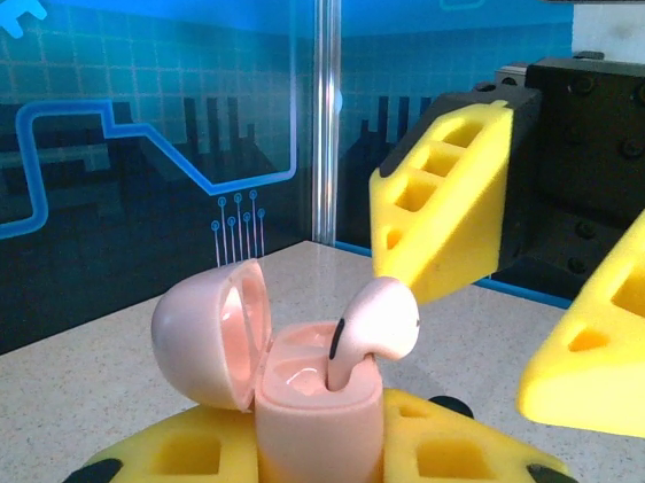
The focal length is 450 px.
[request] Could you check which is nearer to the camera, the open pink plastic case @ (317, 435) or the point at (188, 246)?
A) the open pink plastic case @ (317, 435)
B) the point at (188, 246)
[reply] A
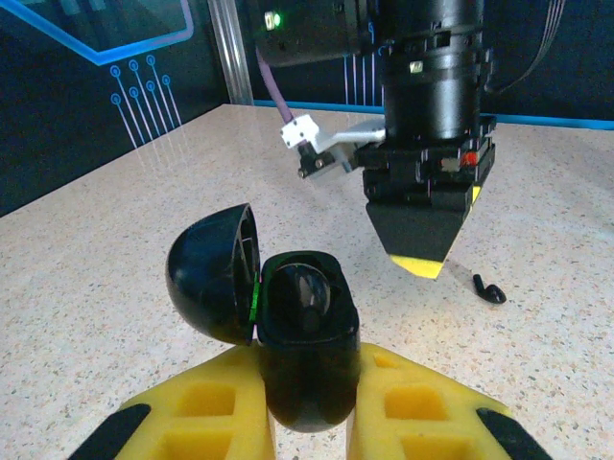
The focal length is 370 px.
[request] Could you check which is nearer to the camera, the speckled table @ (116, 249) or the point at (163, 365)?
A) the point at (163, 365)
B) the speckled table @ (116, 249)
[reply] A
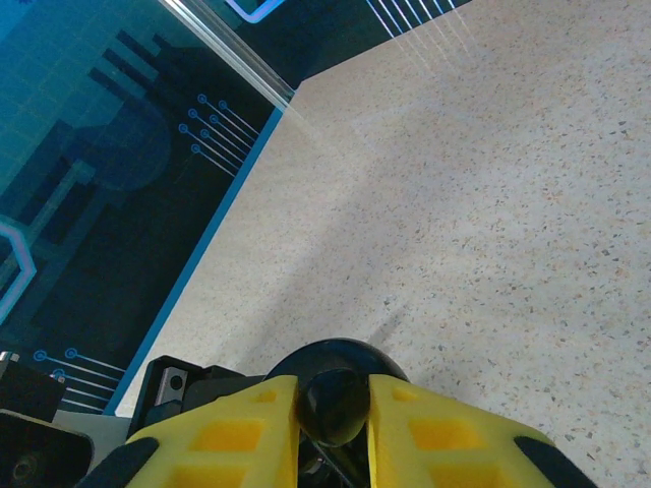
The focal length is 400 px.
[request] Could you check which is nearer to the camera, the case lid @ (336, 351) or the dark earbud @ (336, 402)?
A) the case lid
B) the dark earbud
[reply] B
